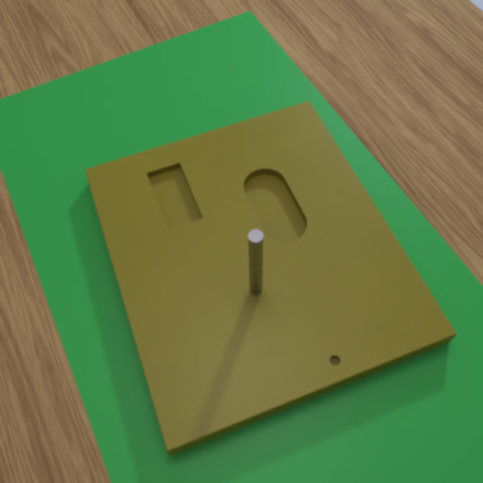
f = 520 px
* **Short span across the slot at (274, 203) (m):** 0.03
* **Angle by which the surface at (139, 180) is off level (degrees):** 0
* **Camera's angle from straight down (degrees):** 31
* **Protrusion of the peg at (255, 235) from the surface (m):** 0.06
